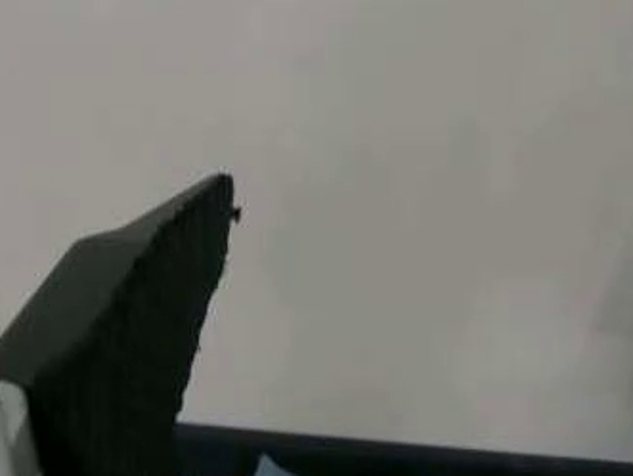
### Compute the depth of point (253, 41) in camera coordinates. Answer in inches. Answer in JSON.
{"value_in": 13.7}

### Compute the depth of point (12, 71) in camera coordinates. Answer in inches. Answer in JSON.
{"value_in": 14.6}

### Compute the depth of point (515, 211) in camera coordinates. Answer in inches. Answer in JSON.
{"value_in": 14.8}

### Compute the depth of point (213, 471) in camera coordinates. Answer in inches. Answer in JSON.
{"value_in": 19.1}

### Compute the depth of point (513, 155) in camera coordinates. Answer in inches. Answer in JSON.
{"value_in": 14.2}

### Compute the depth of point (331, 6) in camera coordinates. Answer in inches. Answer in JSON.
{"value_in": 13.2}

